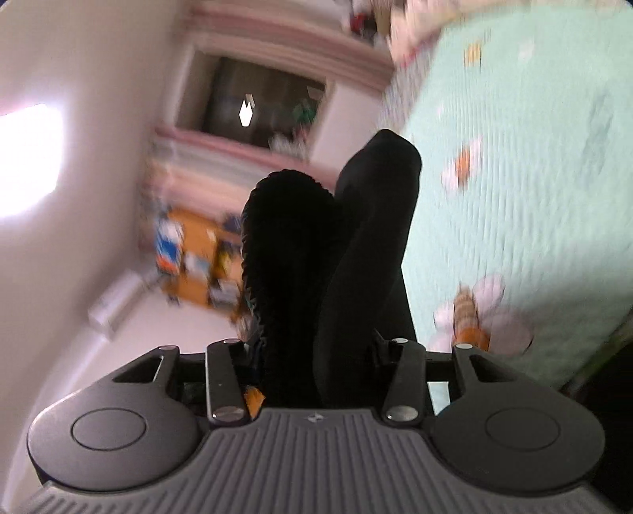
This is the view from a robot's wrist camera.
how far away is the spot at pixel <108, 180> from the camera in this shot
2.11 m
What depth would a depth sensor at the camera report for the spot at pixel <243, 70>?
2.68 m
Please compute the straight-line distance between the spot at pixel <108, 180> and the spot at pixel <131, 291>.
1.14 m
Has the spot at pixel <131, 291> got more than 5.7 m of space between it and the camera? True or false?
false
